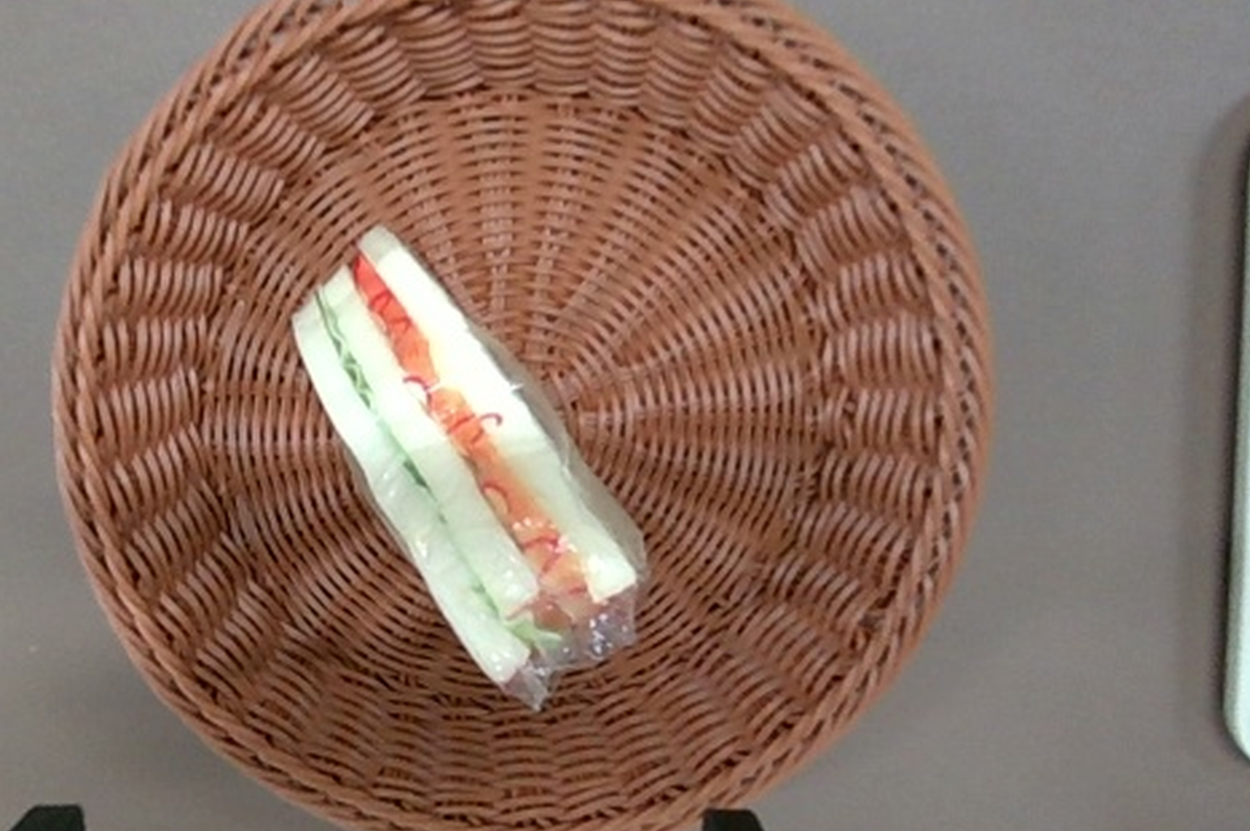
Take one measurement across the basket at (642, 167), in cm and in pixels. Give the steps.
True size: about 28.8 cm
Edges: (54, 392), (985, 392)
Size in pixels = 985 - 54 = 931 px
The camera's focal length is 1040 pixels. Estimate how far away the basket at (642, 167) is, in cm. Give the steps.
Distance from the camera = focal length * true size / size in pixels = 1040 * 28.8 / 931 = 32.2 cm
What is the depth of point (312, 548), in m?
0.374
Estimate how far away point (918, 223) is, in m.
0.309
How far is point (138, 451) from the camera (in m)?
0.341
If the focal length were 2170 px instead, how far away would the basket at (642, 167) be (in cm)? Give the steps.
Distance from the camera = focal length * true size / size in pixels = 2170 * 28.8 / 931 = 67.1 cm
